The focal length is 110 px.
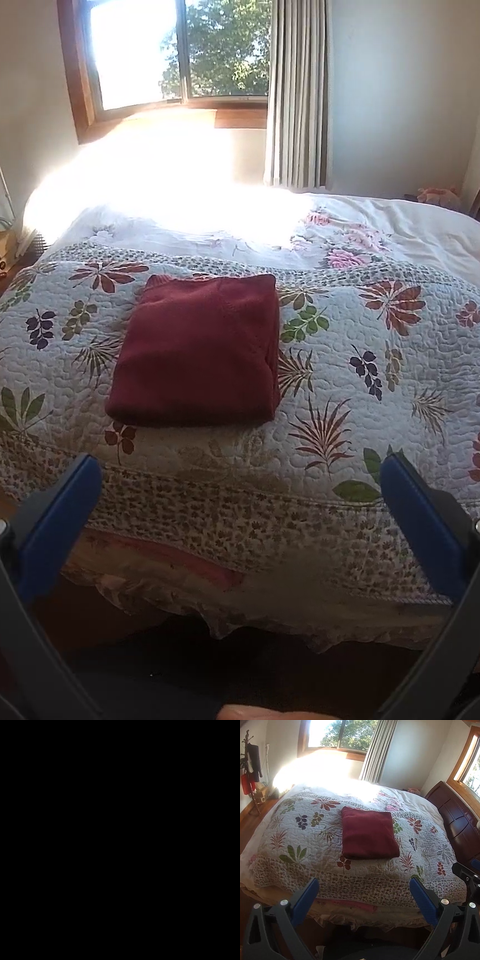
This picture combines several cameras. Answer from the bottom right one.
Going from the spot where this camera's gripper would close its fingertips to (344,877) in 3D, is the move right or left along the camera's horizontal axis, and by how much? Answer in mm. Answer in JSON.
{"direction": "left", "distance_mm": 71}

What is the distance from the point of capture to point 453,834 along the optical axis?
993 millimetres

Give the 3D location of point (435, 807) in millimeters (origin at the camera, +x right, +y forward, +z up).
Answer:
(1011, 1229, 456)

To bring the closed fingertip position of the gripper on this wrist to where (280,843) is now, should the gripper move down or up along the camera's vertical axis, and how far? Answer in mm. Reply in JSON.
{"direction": "up", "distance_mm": 30}

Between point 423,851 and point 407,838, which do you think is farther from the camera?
point 423,851

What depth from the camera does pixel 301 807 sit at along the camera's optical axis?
0.545 metres

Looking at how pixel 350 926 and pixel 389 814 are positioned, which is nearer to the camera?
pixel 389 814

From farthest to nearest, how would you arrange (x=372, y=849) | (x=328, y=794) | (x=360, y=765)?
1. (x=360, y=765)
2. (x=328, y=794)
3. (x=372, y=849)

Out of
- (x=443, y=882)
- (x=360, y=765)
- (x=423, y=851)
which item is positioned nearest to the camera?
(x=443, y=882)

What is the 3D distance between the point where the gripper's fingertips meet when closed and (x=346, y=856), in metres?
0.297

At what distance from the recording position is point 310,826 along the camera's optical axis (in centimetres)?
50.9

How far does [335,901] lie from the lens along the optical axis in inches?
19.72

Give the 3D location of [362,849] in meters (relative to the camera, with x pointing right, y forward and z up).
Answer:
(0.009, 0.425, -0.034)

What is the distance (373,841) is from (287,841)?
37.0 centimetres

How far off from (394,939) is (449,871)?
823 millimetres

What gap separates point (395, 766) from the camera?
5.761 ft

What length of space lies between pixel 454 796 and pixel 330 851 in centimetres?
167.0

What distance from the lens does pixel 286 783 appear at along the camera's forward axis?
1924mm

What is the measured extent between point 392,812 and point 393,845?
471 millimetres

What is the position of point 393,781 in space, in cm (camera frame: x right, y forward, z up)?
(67.4, 200.5, 119.6)

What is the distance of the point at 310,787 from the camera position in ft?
3.914

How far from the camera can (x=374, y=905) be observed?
49.4 cm

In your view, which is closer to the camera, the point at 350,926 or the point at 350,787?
the point at 350,926

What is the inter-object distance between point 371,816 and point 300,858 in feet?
1.211

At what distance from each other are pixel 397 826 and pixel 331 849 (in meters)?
0.378

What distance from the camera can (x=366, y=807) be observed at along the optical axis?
2.672 ft

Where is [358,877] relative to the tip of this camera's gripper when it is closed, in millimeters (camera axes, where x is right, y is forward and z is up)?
(-11, 323, -113)
